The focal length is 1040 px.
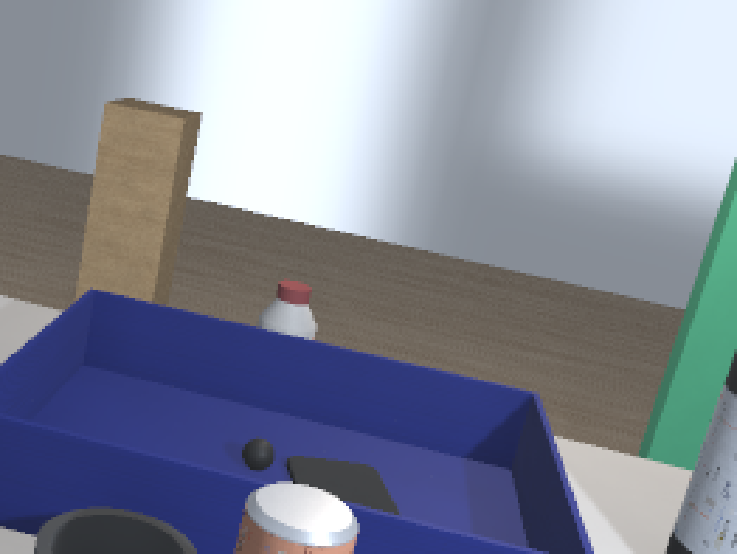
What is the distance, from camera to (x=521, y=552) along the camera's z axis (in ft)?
2.043

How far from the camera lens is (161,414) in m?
0.856

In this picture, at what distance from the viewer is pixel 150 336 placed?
910mm

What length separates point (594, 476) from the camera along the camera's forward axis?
0.967 metres

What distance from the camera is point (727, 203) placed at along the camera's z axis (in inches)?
75.95

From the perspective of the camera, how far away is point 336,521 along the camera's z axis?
471 millimetres

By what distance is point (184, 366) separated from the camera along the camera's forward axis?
91.6cm
